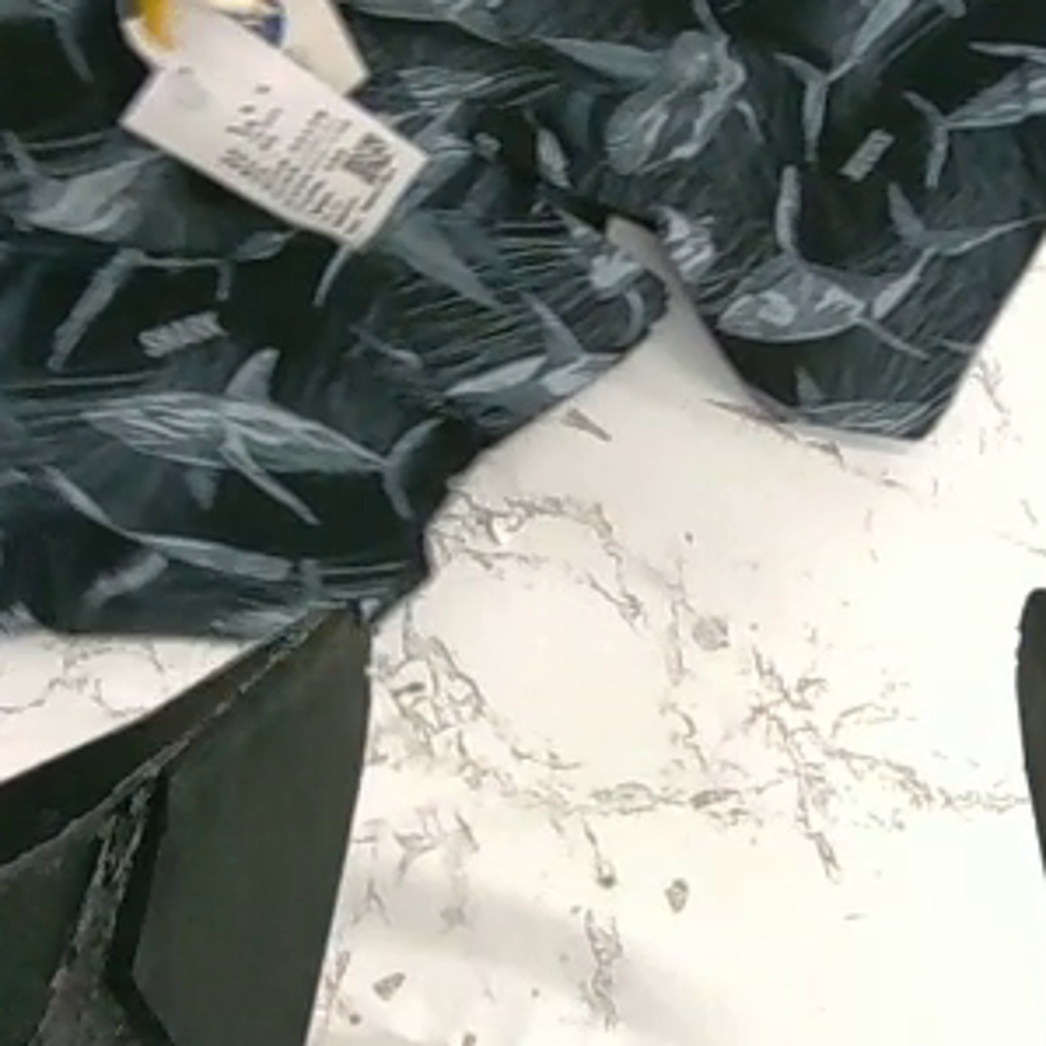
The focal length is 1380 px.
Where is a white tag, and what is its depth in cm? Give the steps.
Position in the image: (222, 103)
Opposite edges: (237, 189), (306, 71)
Size in pixels = √((306 - 237)² + (189 - 71)²) = 137 px
Actual size ≈ 4.3 cm
Distance = focal length × actual size / size in pixels = 1380 × 4.3 / 137 = 43.3 cm
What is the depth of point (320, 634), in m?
0.13
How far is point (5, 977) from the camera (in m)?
0.07
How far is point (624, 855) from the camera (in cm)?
48.5
